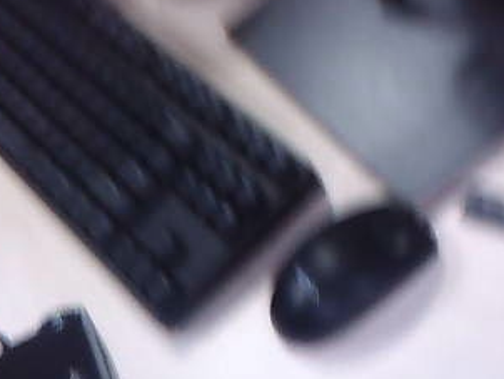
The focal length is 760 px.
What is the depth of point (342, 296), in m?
0.43
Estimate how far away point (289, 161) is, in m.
0.47
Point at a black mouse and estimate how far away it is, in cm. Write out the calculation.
Location: (364, 254)
Edges: (273, 323), (418, 213)
Apparent size = √((418 − 273)² + (323 − 213)²) = 182 px
Real size ≈ 10.9 cm
Distance = focal length × real size ÷ apparent size = 760 × 10.9 ÷ 182 = 45.5 cm
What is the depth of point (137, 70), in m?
0.54
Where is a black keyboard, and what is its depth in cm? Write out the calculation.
Location: (171, 184)
Edges: (39, 193), (174, 62)
Apparent size = √((174 − 39)² + (193 − 62)²) = 188 px
Real size ≈ 13.0 cm
Distance = focal length × real size ÷ apparent size = 760 × 13.0 ÷ 188 = 52.6 cm
